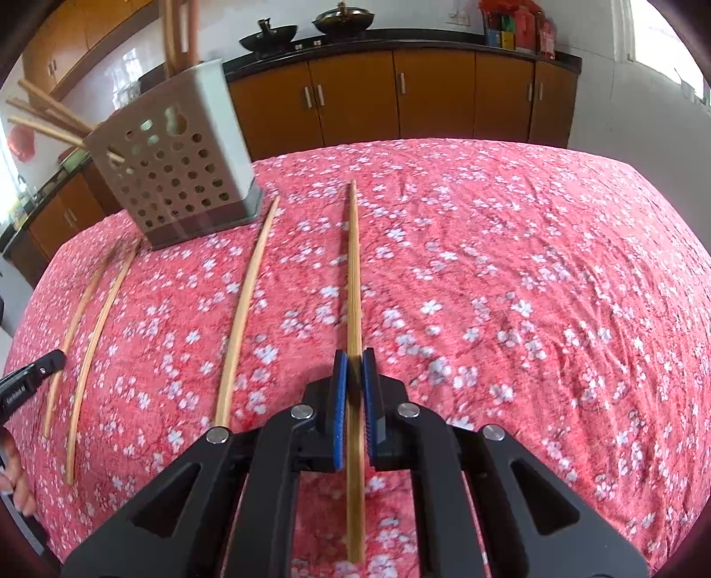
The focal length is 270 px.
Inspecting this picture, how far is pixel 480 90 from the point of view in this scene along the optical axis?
103.8 centimetres

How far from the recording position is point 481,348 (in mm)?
131

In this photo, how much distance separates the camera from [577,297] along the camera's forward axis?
0.138 meters

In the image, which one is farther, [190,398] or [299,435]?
[190,398]

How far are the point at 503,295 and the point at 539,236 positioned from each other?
0.078m

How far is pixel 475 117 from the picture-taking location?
116.6 cm

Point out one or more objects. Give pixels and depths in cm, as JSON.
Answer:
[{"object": "red flowered cloth", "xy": [510, 289], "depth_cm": 15.1}]

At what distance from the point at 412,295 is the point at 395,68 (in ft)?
4.331

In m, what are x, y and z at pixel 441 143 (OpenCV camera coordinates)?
(0.108, -0.183, 0.299)

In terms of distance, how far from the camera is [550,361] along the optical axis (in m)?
0.117

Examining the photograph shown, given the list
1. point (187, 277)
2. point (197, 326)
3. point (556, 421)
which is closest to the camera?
point (556, 421)

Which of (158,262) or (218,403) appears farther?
(158,262)

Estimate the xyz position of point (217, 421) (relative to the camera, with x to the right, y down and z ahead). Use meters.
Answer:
(-0.072, 0.069, 0.118)

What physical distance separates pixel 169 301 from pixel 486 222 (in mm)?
258

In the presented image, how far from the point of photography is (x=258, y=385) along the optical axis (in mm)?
132

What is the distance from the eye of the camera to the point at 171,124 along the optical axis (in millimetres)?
142

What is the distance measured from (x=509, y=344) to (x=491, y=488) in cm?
9.6

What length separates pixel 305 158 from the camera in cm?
30.3
